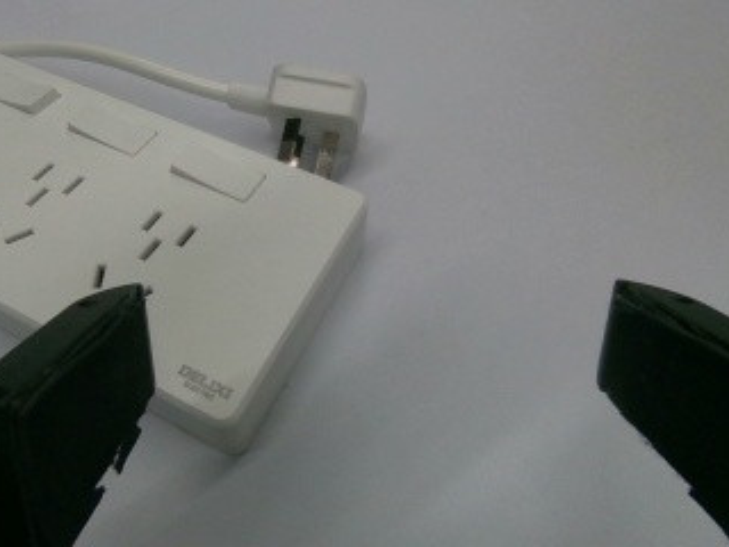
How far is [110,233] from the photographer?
0.143 metres

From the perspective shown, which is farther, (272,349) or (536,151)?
(536,151)

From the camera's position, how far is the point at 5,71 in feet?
0.589

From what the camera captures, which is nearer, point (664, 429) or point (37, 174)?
point (664, 429)

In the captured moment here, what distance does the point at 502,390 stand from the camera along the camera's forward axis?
0.510 feet

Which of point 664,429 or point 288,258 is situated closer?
point 664,429

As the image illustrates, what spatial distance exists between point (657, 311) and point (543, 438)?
7.8cm

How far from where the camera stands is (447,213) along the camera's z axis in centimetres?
19.5

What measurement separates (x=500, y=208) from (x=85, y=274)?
0.488 feet

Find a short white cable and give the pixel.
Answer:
[115,60]

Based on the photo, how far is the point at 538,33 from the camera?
274 millimetres

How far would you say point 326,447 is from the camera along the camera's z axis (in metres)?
0.140

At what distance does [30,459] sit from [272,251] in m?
0.095

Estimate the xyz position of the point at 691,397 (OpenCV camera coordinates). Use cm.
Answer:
(4.8, 1.9, 7.7)

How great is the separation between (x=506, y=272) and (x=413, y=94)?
0.103 meters

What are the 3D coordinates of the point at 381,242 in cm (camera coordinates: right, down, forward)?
(0.6, -1.1, 18.3)

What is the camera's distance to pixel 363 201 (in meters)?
0.161

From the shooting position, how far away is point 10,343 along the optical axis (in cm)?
14.5
